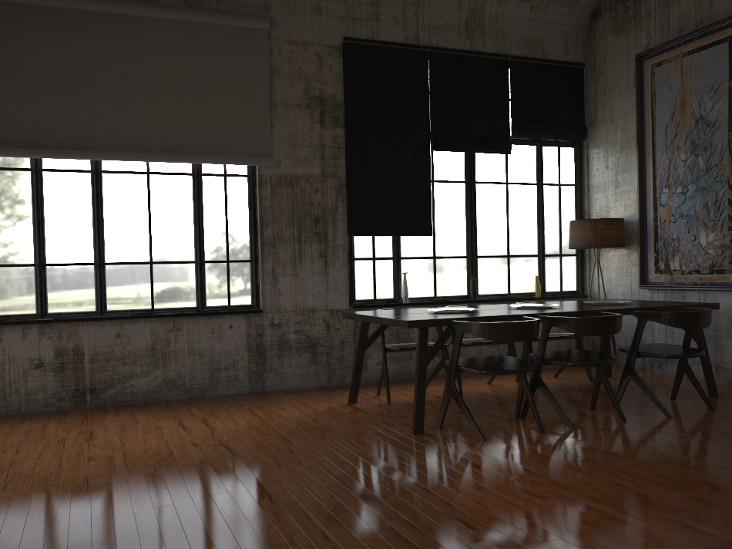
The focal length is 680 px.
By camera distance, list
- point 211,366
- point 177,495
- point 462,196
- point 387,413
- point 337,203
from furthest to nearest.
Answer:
1. point 462,196
2. point 337,203
3. point 211,366
4. point 387,413
5. point 177,495

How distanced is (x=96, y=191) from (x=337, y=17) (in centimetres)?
367

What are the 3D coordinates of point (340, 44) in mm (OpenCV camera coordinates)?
(-317, -2906, 8702)

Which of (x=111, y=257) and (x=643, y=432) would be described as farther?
(x=111, y=257)

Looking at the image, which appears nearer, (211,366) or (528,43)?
(211,366)

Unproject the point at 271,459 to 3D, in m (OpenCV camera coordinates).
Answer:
(-0.73, 1.43, 5.24)

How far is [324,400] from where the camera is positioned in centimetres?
762

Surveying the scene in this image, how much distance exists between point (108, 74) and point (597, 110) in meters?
6.66

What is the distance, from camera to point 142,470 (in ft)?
16.5

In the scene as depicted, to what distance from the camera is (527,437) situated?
5738mm

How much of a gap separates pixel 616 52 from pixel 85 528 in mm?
8920

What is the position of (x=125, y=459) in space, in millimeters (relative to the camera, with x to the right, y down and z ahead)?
(-1898, 1460, 5356)

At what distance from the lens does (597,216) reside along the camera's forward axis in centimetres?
1002

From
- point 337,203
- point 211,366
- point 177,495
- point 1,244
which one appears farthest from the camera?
point 337,203

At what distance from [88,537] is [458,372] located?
327 centimetres

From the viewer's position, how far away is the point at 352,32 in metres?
8.76

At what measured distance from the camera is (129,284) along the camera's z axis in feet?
25.6

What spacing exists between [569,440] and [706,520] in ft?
6.01

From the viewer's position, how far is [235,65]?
8.14 m

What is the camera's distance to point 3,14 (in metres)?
7.21

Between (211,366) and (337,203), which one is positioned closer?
(211,366)

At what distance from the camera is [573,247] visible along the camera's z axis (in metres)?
9.34

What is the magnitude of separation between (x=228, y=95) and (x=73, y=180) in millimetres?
2013
